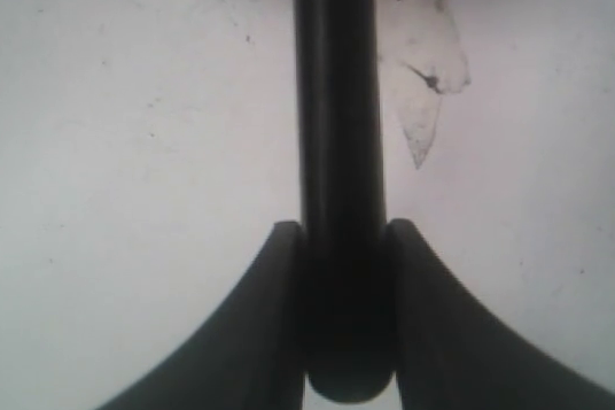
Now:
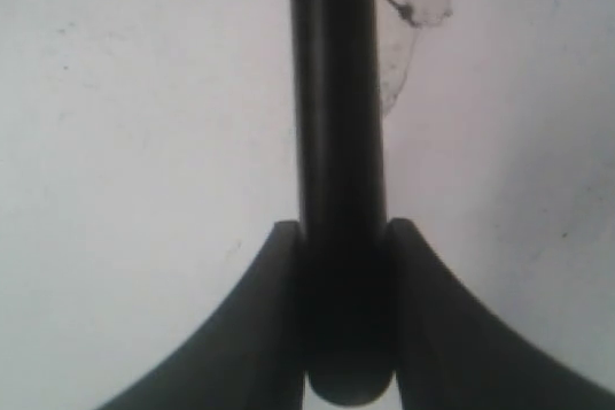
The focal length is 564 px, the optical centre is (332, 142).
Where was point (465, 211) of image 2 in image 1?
[491, 250]
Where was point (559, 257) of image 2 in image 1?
[577, 291]
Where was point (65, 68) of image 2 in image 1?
[152, 135]
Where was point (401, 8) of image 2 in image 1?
[427, 79]
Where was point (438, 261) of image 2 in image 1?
on the gripper
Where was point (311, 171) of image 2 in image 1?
moved
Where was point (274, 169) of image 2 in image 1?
hidden
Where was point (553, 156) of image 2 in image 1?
[565, 200]
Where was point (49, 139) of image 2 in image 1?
[136, 194]
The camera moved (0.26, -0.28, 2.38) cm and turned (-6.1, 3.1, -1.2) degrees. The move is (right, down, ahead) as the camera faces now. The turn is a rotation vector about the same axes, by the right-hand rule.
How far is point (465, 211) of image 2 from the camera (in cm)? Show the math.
Match in image 1: (491, 250)
Lens distortion: small
With the camera's turn undone = (491, 250) rotated by (6.1, -3.1, 1.2) degrees = (455, 191)
Disparity in y = 191 − 211 = -20 px
Pixels from centre = 191 − 142 = 49 px
Depth = (focal length × move down − pixels from centre × move ahead) / disparity = (564 × (-0.28) − 49 × 2.38) / (-20) = (-157.92 − 116.62) / (-20) = -274.54 / (-20) = 13.7 cm
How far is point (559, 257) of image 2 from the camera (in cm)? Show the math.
Match in image 1: (577, 291)
Lens distortion: small
With the camera's turn undone = (577, 291) rotated by (6.1, -3.1, 1.2) degrees = (534, 230)
Disparity in y = 230 − 257 = -27 px
Pixels from centre = 230 − 142 = 88 px
Depth = (focal length × move down − pixels from centre × move ahead) / disparity = (564 × (-0.28) − 88 × 2.38) / (-27) = (-157.92 − 209.44) / (-27) = -367.36 / (-27) = 13.6 cm
